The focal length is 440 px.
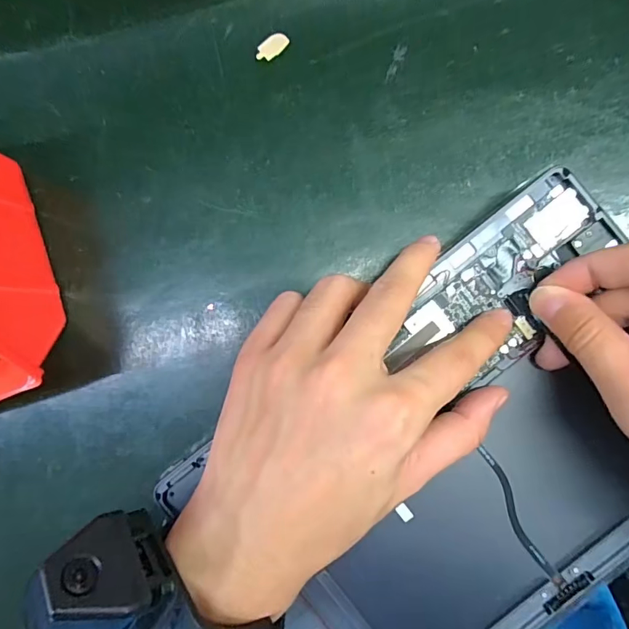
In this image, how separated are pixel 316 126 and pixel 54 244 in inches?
6.36

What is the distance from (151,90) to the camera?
0.246 m

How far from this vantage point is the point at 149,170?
0.246 m

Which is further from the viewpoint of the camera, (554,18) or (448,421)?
(554,18)

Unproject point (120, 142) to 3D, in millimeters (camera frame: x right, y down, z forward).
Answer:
(-110, -97, 247)

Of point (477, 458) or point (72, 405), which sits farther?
point (72, 405)

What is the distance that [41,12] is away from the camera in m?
0.244

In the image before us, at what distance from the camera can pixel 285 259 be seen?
24.2 cm

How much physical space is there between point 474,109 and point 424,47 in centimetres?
4.4

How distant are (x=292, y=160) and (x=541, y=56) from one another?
148 mm

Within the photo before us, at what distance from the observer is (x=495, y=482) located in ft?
0.710

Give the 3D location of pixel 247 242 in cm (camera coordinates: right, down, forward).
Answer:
(-3.8, -4.0, 24.4)

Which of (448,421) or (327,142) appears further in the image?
(327,142)

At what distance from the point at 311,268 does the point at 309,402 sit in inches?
3.93

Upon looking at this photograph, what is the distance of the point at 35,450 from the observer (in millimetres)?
246

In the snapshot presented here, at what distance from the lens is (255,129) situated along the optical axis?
0.803 ft

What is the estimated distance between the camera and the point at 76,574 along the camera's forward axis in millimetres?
136

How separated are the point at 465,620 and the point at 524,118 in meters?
0.261

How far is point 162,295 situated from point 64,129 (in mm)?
109

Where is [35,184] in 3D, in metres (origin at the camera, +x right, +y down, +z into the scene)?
(-0.158, -0.074, 0.247)

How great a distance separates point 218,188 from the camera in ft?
0.804
